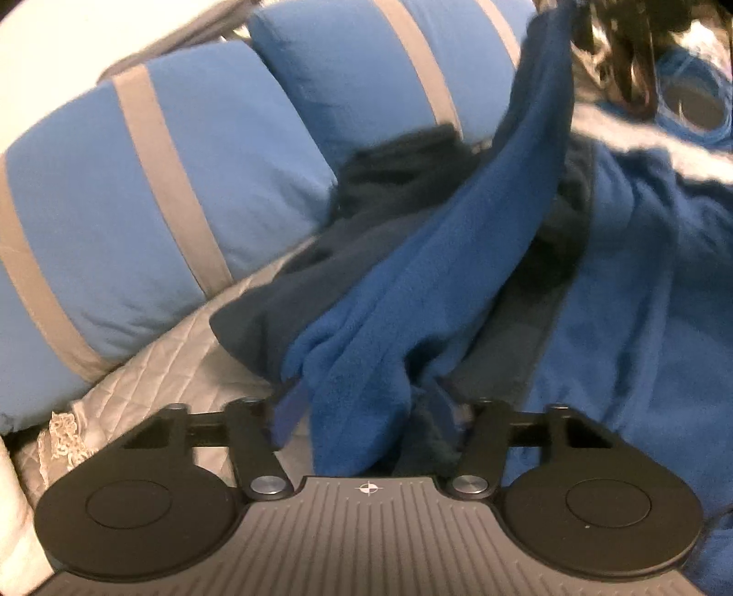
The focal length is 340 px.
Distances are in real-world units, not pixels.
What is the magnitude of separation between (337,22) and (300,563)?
519mm

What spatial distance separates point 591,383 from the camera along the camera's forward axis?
0.162m

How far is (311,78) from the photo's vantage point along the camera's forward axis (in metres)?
0.355

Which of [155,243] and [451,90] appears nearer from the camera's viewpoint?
[155,243]

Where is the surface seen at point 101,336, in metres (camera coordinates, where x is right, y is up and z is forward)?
(-0.302, -0.034, 0.298)

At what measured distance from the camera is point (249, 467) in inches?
2.58

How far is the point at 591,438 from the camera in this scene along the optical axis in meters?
0.072

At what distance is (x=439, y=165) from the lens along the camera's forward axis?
36.3cm

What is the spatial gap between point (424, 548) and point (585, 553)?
0.094 feet

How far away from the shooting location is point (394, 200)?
0.340 m

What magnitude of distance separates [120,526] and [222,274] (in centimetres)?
36.3

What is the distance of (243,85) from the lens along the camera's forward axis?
12.94 inches

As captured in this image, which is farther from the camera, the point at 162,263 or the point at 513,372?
the point at 162,263

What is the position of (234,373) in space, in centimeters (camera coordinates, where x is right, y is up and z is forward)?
(-12.6, -6.3, 29.9)

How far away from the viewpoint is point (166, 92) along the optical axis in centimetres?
28.0

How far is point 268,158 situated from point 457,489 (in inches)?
15.04

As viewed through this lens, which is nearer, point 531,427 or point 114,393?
point 531,427

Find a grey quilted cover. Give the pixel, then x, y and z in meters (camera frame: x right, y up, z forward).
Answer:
(174,358), at (-0.215, -0.057, 0.332)
